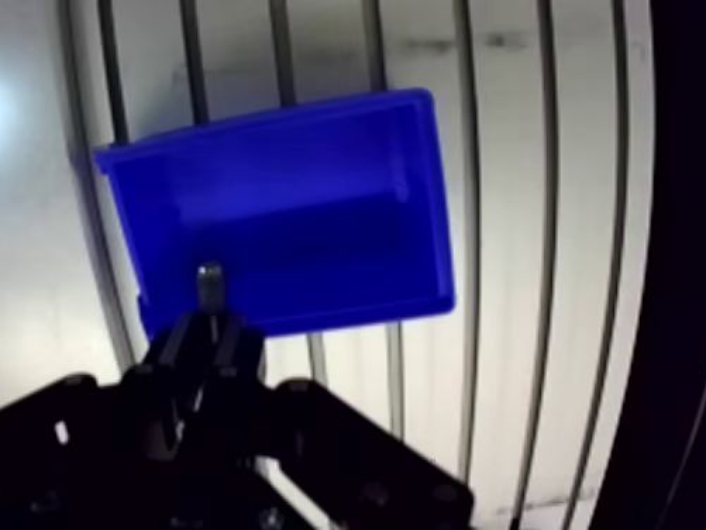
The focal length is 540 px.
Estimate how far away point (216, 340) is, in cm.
17.0
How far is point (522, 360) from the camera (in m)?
0.34
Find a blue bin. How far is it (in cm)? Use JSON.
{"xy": [290, 193], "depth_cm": 30.1}
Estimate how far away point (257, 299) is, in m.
0.28
